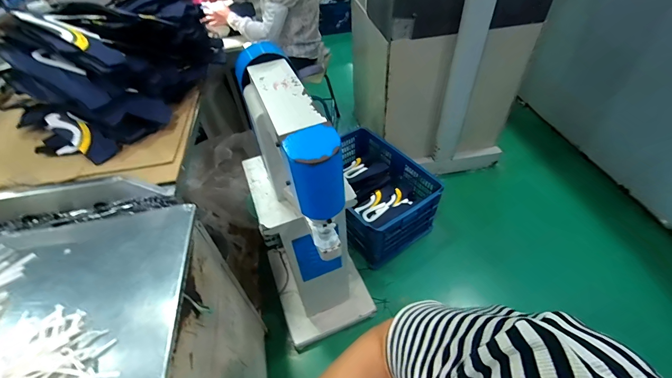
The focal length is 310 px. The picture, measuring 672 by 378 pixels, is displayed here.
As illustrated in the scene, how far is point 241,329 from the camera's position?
860 millimetres

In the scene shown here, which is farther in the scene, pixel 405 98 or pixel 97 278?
pixel 405 98

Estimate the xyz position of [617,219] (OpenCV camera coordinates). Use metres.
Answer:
(1.495, 0.161, 1.641)

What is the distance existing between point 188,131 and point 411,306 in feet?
2.50

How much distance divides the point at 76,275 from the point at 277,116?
48.8 centimetres

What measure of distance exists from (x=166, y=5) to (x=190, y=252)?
2.680 ft

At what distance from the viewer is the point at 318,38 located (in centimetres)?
156.3

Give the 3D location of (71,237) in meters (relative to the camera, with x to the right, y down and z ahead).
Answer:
(-0.556, 0.103, 0.650)

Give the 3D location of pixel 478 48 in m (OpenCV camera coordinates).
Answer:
(0.597, -0.591, 1.301)

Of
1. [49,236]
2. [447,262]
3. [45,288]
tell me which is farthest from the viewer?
[447,262]

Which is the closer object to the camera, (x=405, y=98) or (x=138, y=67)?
(x=138, y=67)

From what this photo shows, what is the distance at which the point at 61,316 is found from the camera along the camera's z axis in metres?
0.52

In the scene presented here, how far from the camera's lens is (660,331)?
1.59 metres

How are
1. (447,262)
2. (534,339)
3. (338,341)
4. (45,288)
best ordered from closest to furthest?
1. (534,339)
2. (45,288)
3. (338,341)
4. (447,262)

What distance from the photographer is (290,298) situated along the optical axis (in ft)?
3.99

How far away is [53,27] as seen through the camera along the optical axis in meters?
0.71

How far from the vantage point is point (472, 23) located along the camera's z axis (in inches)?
48.76

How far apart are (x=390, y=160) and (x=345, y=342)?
0.84 meters

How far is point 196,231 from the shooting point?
2.309 ft

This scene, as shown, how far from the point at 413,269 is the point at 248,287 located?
72.9cm

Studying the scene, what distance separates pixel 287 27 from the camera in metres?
1.43

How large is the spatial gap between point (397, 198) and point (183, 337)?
3.484 feet
